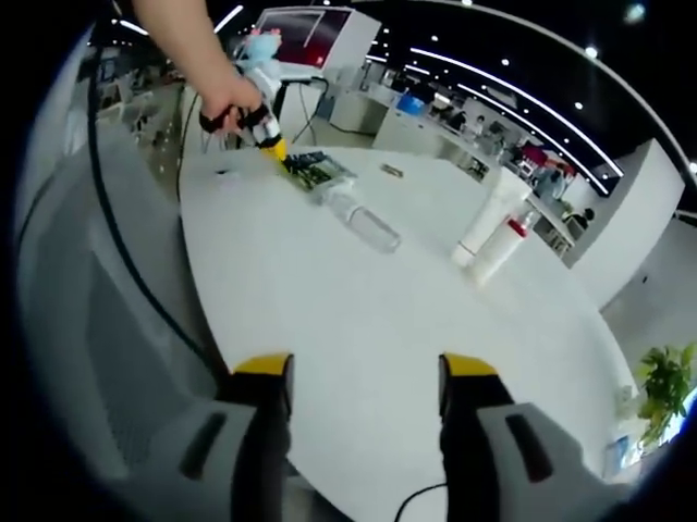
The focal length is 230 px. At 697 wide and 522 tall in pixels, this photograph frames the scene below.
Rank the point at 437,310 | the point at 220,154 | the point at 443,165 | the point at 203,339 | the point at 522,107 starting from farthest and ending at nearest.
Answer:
the point at 522,107 > the point at 443,165 > the point at 220,154 > the point at 437,310 > the point at 203,339

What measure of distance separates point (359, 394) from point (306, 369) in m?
0.05

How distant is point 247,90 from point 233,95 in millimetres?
26

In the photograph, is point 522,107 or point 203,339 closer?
point 203,339

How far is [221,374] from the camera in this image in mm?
145

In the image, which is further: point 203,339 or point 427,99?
point 427,99

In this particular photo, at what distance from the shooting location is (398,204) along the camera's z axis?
46.0 centimetres

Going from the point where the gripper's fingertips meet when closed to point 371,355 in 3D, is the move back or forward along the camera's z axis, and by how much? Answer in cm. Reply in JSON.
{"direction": "forward", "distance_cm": 8.4}

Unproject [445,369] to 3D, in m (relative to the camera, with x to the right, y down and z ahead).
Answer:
(0.039, 0.055, 0.094)

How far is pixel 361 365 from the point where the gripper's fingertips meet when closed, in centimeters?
8.9

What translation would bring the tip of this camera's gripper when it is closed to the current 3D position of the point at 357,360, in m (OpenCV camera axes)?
(-0.018, 0.046, 0.075)

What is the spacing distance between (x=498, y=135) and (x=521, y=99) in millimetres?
1187

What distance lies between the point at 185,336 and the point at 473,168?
15.826 feet

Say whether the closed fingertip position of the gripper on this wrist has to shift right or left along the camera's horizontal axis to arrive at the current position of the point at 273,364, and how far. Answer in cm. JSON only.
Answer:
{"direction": "left", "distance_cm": 5.4}

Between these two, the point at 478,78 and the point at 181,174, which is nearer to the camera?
the point at 181,174

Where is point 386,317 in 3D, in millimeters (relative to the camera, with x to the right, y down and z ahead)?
(25, 71, 252)

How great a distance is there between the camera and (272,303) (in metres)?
0.21

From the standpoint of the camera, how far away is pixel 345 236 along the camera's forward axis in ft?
1.07

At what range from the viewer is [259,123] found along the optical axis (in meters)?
0.29

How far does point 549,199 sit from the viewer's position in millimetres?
2784

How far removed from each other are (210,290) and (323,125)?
396.4cm

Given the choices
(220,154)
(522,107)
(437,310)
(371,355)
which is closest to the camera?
(371,355)

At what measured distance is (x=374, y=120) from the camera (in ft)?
11.75

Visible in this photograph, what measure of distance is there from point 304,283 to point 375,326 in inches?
3.56

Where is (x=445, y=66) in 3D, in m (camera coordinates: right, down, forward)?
(1.893, -4.362, 3.704)

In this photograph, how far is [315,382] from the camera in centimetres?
17.4

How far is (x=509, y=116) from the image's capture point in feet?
12.80
